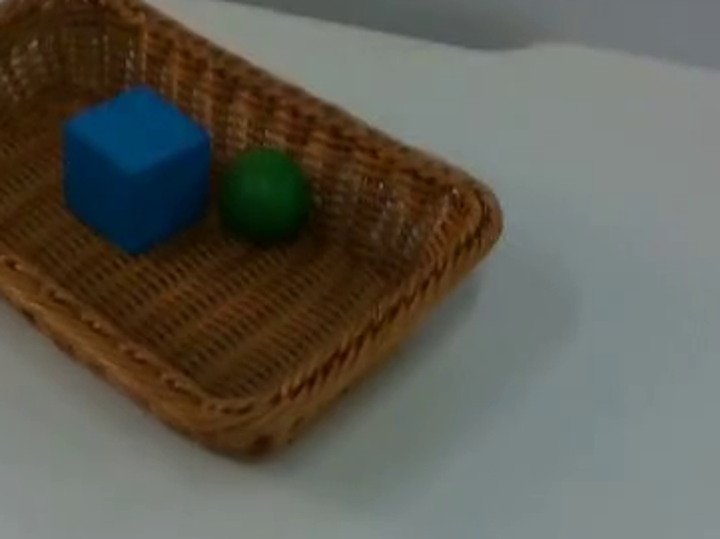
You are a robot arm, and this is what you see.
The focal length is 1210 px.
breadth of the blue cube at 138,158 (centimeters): 8
